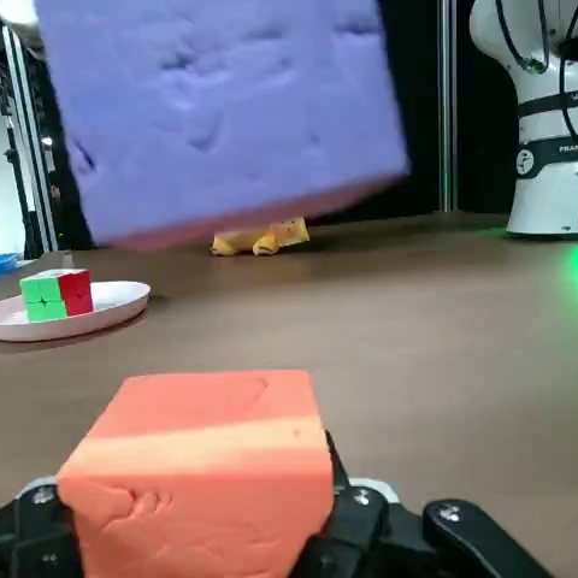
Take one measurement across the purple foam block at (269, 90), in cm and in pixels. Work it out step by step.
Physical size ≈ 6.5 cm
Opposite edges: (65, 129), (386, 68)
Apparent size = √((386 - 65)² + (129 - 68)²) = 327 px
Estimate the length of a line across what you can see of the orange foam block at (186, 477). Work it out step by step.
Physical size ≈ 5.9 cm
Opposite edges: (58, 482), (331, 472)
Apparent size = √((331 - 58)² + (482 - 472)²) = 273 px
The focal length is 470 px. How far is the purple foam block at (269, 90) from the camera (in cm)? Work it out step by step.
Distance = focal length · physical size / apparent size = 470 · 6.5 / 327 = 9.3 cm
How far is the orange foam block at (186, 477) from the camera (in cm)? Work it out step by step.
Distance = focal length · physical size / apparent size = 470 · 5.9 / 273 = 10.2 cm
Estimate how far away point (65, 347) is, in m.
0.413
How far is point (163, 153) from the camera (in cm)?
9.4
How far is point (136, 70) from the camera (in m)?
0.094
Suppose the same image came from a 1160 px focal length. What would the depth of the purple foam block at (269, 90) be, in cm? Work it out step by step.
Distance = focal length · physical size / apparent size = 1160 · 6.5 / 327 = 23.1 cm
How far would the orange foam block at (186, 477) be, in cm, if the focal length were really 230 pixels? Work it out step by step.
Distance = focal length · physical size / apparent size = 230 · 5.9 / 273 = 5.0 cm
